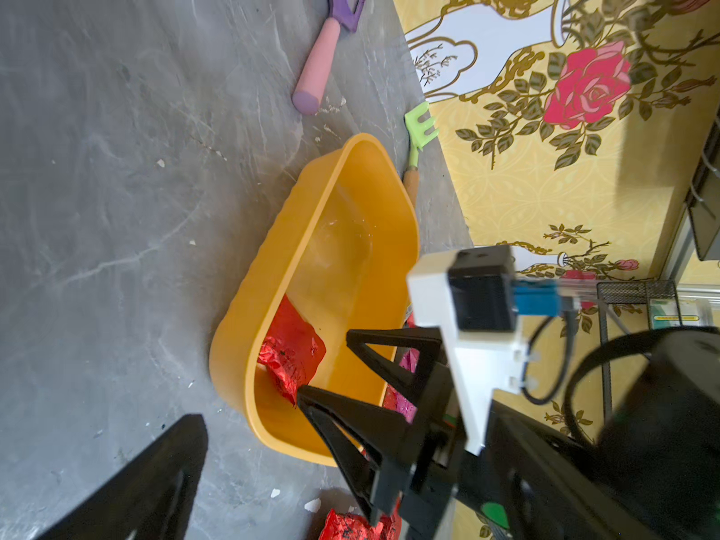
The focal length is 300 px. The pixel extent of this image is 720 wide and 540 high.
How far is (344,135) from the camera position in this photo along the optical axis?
341 millimetres

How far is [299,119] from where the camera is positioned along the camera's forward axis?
280 mm

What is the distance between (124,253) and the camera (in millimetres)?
167

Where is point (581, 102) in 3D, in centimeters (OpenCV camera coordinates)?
(36.0, -25.7, 50.7)

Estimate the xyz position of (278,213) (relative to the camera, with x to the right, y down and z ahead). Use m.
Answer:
(-0.072, -0.047, 0.261)

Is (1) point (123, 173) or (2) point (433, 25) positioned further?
(2) point (433, 25)

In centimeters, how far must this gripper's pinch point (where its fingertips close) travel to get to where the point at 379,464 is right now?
8.8

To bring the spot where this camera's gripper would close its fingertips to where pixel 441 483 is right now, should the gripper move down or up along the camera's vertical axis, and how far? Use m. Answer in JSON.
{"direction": "down", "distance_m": 0.045}

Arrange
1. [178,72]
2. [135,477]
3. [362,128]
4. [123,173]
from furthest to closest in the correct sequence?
[362,128], [178,72], [123,173], [135,477]

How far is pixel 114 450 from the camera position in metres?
0.166

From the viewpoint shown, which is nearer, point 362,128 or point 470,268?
point 470,268

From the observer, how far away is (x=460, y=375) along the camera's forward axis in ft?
0.501

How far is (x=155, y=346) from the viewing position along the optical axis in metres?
0.182

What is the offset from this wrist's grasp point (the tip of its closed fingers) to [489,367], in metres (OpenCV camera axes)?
(0.068, -0.004, 0.055)

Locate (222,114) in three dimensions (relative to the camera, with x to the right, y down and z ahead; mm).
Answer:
(-103, -109, 215)

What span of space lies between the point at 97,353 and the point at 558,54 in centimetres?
63.6

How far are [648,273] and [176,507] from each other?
1024 millimetres

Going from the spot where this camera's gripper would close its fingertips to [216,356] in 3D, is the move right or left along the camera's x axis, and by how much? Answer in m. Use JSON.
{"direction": "left", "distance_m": 0.090}

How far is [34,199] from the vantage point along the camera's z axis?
0.446ft

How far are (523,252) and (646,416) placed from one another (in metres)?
0.801

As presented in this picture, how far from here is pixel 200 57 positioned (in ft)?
0.660

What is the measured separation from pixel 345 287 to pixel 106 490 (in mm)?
279

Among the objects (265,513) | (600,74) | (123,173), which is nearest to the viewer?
(123,173)

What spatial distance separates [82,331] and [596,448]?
26.7 cm

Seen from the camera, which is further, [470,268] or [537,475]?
[470,268]

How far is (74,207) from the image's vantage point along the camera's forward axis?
148mm

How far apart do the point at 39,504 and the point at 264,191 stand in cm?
21.5
